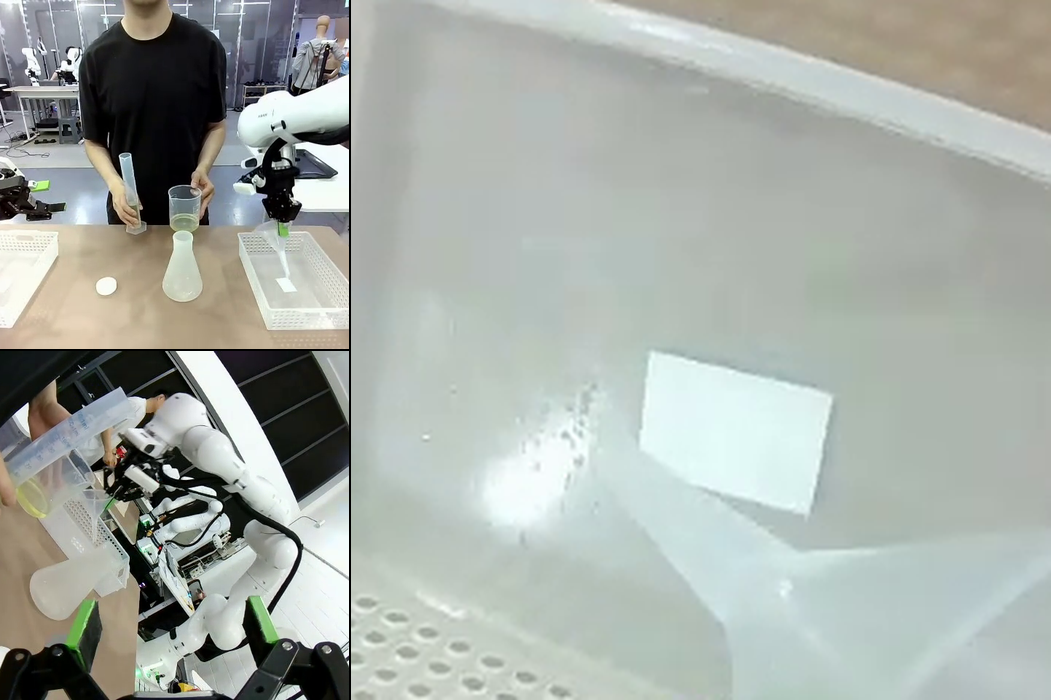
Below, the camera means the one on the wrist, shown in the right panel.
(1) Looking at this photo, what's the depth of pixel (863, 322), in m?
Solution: about 0.267 m
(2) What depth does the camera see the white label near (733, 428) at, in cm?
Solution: about 28.5 cm
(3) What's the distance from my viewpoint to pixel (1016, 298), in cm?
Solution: about 25.2 cm
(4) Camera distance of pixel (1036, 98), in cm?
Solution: about 23.7 cm
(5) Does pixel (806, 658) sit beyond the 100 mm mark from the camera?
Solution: yes
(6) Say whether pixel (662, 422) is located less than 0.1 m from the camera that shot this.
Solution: no
